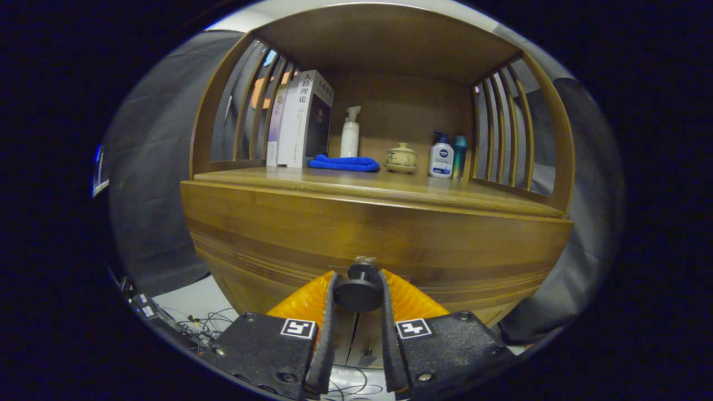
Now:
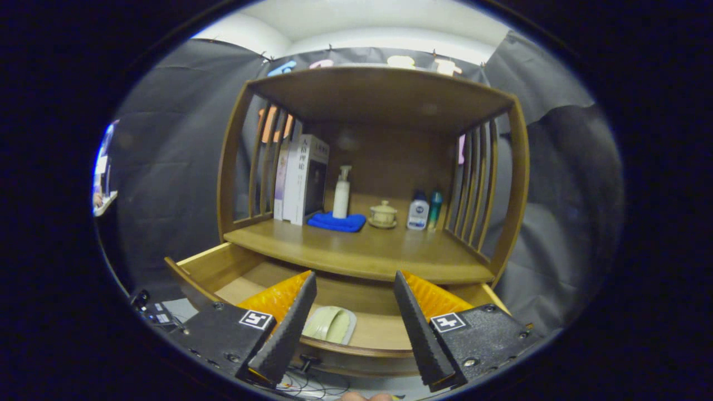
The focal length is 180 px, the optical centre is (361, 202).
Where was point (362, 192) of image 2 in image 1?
[374, 137]
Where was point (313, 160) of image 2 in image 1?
[317, 96]
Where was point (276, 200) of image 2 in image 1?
[270, 143]
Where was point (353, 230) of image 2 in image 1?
[369, 169]
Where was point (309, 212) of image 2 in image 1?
[311, 154]
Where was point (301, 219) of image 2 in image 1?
[301, 160]
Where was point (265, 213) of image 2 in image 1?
[255, 160]
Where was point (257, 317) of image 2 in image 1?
on the gripper
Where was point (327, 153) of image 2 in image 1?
[332, 97]
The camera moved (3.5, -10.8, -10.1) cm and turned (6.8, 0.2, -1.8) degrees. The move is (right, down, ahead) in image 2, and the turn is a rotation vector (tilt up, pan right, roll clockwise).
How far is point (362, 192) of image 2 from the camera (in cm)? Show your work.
Same point in image 1: (374, 137)
Lens distortion: too large to triangulate
Estimated depth ≈ 58.2 cm
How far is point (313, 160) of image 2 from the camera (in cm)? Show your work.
Same point in image 1: (317, 96)
Lens distortion: too large to triangulate
Estimated depth ≈ 46.5 cm
